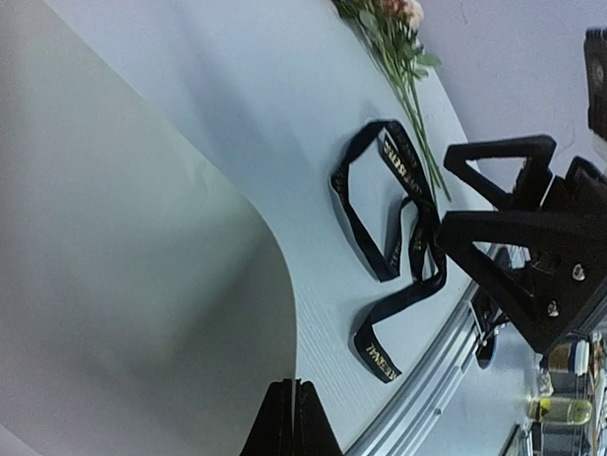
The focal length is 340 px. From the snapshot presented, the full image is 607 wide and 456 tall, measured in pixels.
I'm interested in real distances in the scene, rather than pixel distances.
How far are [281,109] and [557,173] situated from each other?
1.861 feet

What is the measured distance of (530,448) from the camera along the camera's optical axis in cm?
60.2

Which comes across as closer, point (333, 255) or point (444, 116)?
point (333, 255)

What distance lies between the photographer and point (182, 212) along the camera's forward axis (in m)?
0.231

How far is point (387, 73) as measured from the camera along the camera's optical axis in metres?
0.484

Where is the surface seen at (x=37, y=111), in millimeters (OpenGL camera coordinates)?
(-183, 80, -171)

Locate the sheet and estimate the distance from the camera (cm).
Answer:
[116, 268], 19.5 cm

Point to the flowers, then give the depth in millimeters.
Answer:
[394,36], 443 millimeters

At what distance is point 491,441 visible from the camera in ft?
1.717

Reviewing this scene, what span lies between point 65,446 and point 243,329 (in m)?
0.158

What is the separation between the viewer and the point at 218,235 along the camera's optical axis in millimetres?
245

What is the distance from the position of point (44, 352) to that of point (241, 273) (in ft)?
0.507

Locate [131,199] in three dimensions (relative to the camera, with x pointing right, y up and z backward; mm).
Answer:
(-118, 19, -209)

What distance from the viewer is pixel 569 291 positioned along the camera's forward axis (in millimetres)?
111

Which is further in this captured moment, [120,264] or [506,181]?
[506,181]

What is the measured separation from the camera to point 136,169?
21.3 centimetres

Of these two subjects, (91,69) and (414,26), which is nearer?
(91,69)

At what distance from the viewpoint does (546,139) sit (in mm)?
182

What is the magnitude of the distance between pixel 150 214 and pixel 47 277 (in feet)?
0.274
